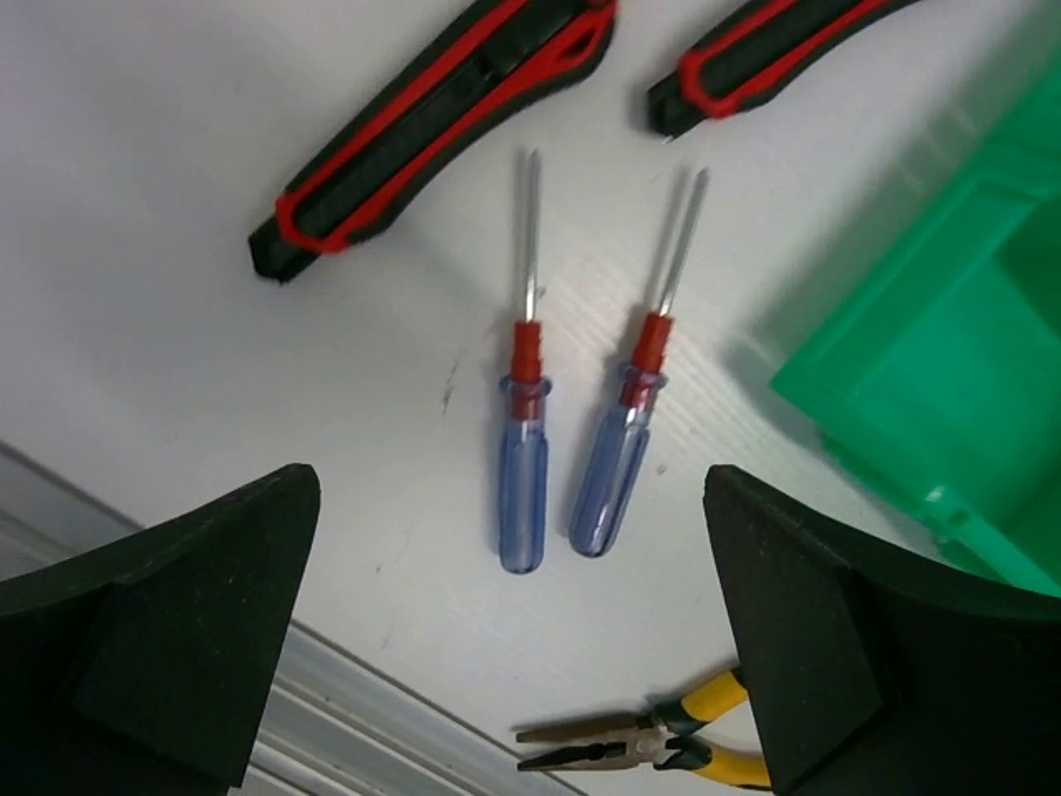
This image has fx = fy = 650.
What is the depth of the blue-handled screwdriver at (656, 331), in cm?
25.5
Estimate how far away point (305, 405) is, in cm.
24.8
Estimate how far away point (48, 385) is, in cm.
23.1
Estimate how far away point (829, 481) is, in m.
0.292
